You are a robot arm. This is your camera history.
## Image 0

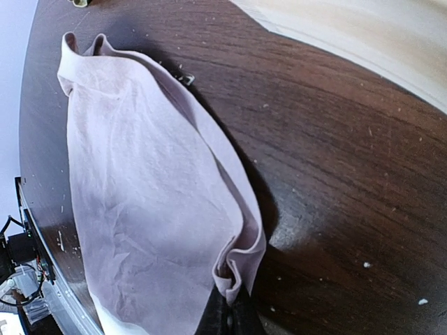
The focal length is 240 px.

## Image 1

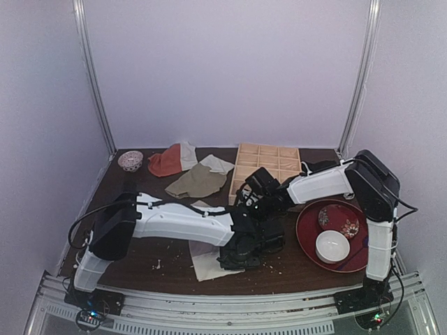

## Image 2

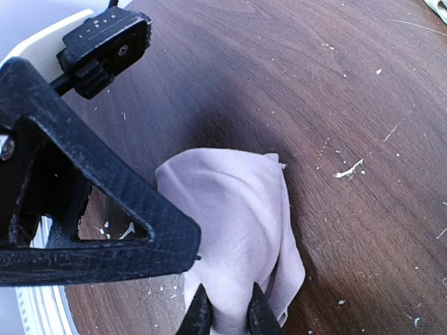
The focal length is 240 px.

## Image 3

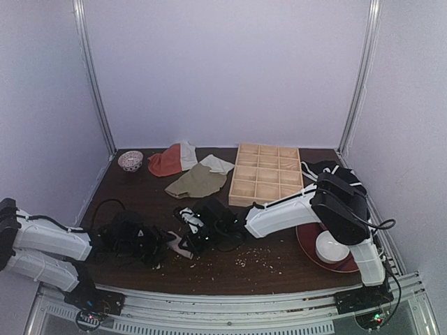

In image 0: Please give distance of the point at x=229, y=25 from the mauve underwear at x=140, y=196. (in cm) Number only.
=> 9.1
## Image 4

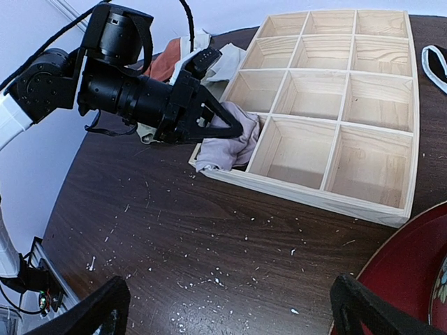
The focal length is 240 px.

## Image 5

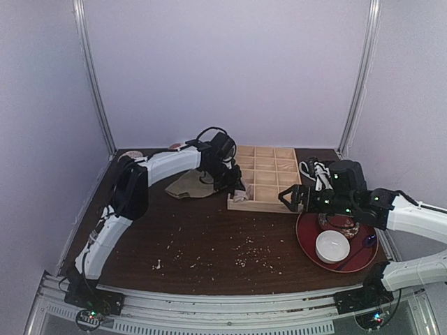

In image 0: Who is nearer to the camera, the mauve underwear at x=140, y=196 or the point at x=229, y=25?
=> point at x=229, y=25
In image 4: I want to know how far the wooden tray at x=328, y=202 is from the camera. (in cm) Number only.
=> 21.9
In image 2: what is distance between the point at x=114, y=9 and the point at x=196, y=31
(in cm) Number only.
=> 9.8
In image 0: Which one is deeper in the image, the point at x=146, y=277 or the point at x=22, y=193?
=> point at x=22, y=193
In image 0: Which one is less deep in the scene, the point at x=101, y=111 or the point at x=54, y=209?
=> point at x=101, y=111
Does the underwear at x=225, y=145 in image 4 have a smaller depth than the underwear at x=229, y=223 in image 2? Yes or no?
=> no
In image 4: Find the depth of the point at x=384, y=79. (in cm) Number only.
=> 23.3
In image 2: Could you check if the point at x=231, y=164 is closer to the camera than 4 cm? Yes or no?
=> no
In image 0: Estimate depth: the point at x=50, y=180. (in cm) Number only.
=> 24.0
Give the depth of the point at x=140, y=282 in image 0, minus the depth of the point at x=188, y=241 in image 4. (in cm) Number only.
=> -18.8
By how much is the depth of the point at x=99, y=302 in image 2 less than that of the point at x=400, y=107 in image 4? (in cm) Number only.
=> 10.7
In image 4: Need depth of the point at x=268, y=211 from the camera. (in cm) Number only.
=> 28.3
